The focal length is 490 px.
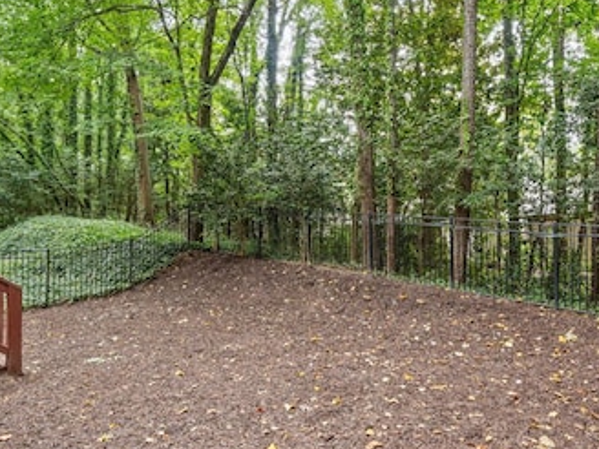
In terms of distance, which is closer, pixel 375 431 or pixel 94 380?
pixel 375 431

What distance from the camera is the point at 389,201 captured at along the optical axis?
330 inches

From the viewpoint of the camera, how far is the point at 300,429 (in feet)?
11.8

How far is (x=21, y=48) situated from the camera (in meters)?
8.86

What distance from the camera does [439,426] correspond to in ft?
11.3

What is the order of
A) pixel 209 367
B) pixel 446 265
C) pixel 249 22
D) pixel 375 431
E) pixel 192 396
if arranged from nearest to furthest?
pixel 375 431
pixel 192 396
pixel 209 367
pixel 446 265
pixel 249 22

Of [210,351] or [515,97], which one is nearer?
[210,351]

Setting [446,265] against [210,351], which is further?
[446,265]

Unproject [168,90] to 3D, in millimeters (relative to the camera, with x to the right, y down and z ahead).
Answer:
(-2646, -2752, 10720)

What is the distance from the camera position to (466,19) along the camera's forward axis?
7453mm

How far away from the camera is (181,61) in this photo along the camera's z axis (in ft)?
36.5

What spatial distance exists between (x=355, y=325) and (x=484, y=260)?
2.44 metres

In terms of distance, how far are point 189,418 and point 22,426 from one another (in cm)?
128

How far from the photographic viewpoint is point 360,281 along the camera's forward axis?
7548 mm

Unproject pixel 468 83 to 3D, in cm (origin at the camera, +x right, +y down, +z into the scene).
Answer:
(258, -212, 738)

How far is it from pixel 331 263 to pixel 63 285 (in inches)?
207

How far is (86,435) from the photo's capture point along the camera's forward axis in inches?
148

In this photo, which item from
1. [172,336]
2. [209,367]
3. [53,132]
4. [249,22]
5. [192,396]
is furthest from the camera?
[53,132]

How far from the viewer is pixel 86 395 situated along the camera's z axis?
4643 mm

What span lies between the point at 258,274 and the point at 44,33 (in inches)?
211

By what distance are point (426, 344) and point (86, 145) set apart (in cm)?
1614

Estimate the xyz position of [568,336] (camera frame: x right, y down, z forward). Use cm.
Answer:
(289, 121, 500)

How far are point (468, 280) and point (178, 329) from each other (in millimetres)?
4220
